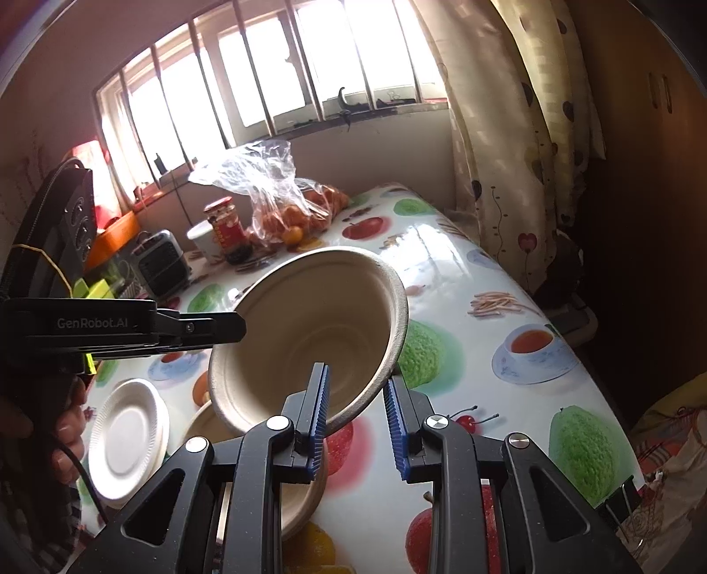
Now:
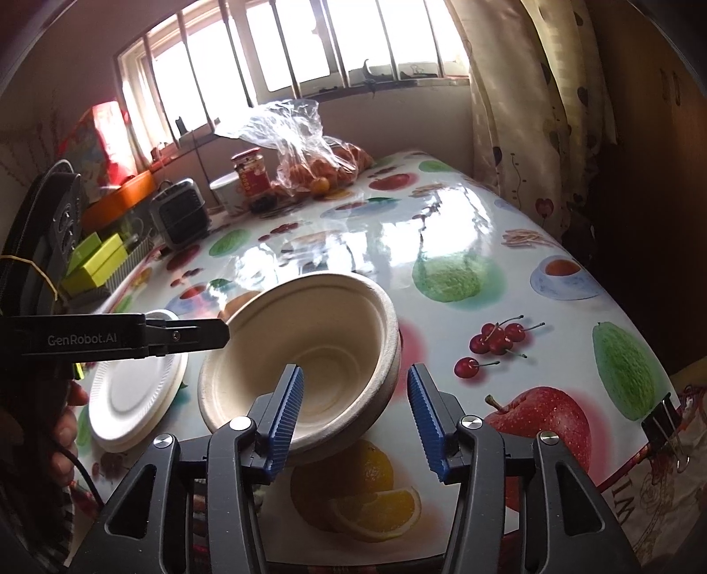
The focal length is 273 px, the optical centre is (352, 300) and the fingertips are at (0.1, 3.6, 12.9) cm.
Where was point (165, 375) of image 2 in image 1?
[152, 442]
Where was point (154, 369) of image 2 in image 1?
[141, 436]
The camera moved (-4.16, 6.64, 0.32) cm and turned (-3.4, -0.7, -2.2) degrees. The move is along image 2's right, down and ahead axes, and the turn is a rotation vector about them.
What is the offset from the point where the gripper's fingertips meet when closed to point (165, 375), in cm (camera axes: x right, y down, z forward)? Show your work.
Same point in image 1: (152, 442)
Lens distortion: too large to triangulate
Estimated depth ≈ 20.0 cm
Right of the camera ≈ -17.1 cm
Down from the camera ≈ 6.9 cm
Offset = (right, down, depth) - fingertips = (-17.1, 6.9, 20.0) - (0.1, 3.6, 12.9) = (-17.2, 3.3, 7.1) cm
Between the fingers? no
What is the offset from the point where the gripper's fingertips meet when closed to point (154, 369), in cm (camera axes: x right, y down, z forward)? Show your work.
Same point in image 1: (141, 436)
Lens distortion: too large to triangulate
Estimated depth ≈ 22.4 cm
Right of the camera ≈ -20.9 cm
Down from the camera ≈ 7.3 cm
Offset = (right, down, depth) - fingertips = (-20.9, 7.3, 22.4) - (0.1, 3.6, 12.9) = (-21.0, 3.7, 9.5) cm
Between the fingers? no
